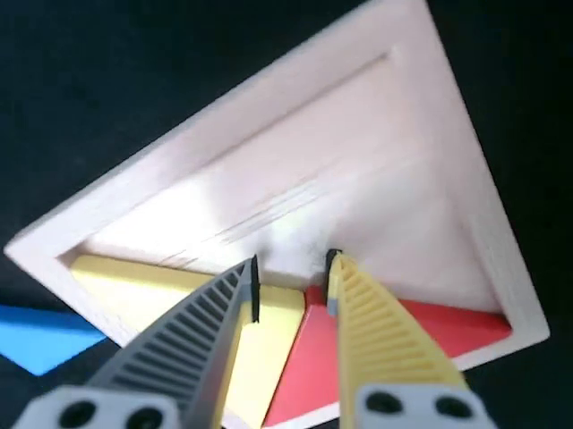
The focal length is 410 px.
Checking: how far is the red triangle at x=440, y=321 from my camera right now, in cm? Roughly 13.2cm from the viewpoint.
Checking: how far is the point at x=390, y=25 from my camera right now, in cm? Roughly 8.4cm from the viewpoint.
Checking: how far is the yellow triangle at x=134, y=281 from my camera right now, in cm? Roughly 12.1cm from the viewpoint.
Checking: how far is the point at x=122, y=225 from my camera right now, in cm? Roughly 11.6cm from the viewpoint.
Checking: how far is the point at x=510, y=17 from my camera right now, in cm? Roughly 8.5cm from the viewpoint.
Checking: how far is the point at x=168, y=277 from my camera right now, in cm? Roughly 12.4cm from the viewpoint.
